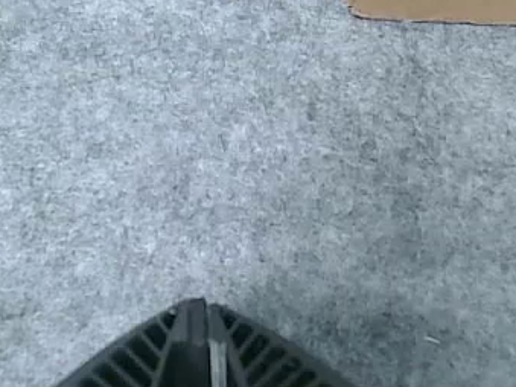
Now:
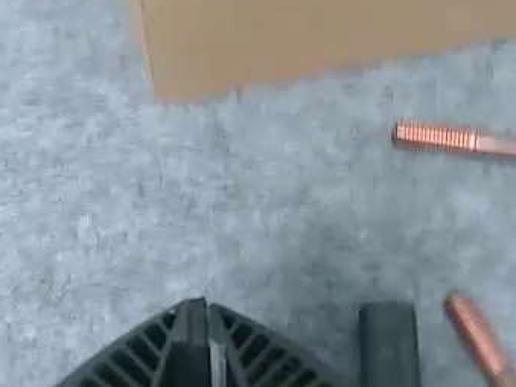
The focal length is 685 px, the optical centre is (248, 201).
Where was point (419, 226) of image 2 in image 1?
out of view
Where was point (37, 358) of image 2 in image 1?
[154, 279]
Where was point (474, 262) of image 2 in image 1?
out of view
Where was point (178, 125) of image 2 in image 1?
[368, 47]
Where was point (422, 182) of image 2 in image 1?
out of view
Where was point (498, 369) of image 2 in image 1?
out of view
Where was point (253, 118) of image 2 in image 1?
[459, 60]
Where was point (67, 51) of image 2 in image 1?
out of view
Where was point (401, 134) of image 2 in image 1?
out of view
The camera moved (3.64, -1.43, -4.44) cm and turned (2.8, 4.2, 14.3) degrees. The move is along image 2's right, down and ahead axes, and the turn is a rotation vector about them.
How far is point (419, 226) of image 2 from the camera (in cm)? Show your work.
Same point in image 1: out of view, so can't triangulate
Estimated depth ≈ 24.5 cm
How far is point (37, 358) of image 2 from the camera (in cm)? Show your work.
Same point in image 1: (154, 279)
Lens distortion: small
Corrected for the turn = (154, 279) rotated by (-2.8, -4.2, -14.3) degrees = (129, 342)
Parallax in x = 129 - 37 = 92 px
Pixels from centre = 129 - 248 = -119 px
Depth = (focal length * move right - pixels from centre * move ahead) / parallax = (685 * 3.64 - (-119) * (-4.44)) / 92 = (2493.4 - 528.36) / 92 = 1965.04 / 92 = 21.4 cm
